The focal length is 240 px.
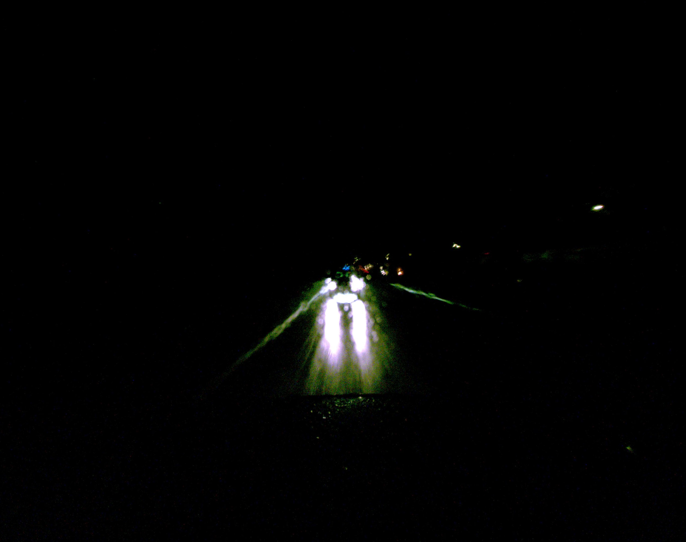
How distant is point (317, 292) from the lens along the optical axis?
17.0 meters

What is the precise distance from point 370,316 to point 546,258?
20.0 metres

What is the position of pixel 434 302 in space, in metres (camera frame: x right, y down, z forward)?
(4.53, 1.43, 12.08)

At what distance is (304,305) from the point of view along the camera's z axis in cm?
1095

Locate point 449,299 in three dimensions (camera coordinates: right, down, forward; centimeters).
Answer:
(522, 129, 1196)

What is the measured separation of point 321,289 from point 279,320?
11.8 m

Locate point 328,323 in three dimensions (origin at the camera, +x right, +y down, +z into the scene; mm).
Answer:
(-515, 1596, 7669)

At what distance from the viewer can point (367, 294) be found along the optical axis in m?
16.4

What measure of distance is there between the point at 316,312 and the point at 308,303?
2.31 meters

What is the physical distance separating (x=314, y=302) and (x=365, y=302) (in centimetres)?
272

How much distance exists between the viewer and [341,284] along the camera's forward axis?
12937 mm

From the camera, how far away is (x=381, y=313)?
923cm

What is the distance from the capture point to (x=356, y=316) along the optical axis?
8.88 m

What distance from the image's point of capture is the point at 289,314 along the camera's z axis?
27.9 feet

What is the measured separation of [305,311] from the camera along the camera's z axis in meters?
10.0

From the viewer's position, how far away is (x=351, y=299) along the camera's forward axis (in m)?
12.9
